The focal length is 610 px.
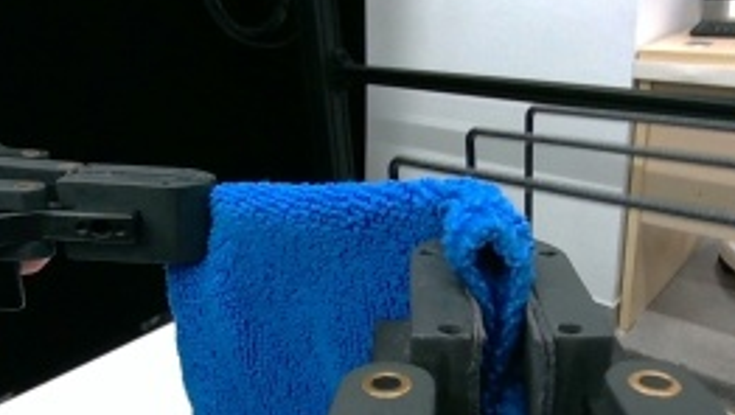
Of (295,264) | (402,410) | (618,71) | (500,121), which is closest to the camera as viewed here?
(402,410)

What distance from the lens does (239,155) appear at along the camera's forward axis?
5.521 ft

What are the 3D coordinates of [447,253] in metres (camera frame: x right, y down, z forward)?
(0.013, 0.007, 0.095)

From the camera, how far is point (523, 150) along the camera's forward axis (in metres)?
1.573

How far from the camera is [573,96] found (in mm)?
1153

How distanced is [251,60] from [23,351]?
0.873m

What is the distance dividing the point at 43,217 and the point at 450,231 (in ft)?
0.414

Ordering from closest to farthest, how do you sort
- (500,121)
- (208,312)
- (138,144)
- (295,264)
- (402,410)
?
(402,410) → (295,264) → (208,312) → (138,144) → (500,121)

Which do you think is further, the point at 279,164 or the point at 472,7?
the point at 279,164

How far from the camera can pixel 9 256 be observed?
0.174m

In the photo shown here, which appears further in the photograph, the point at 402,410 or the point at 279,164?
the point at 279,164

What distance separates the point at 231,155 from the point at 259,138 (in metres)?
0.094

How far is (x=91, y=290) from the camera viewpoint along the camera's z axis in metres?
1.507

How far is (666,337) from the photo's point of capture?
150.7 centimetres

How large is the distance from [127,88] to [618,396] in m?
1.513

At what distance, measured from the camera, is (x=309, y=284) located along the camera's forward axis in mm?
151

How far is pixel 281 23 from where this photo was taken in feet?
5.340

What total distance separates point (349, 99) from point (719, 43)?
0.903 m

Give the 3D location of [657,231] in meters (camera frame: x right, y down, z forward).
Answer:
(0.784, 0.063, 1.575)

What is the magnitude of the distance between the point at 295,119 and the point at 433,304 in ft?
5.673

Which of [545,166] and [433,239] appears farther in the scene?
[545,166]

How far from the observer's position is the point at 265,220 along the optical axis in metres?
0.161

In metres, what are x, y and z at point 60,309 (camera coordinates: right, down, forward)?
(-0.702, 0.238, 1.463)
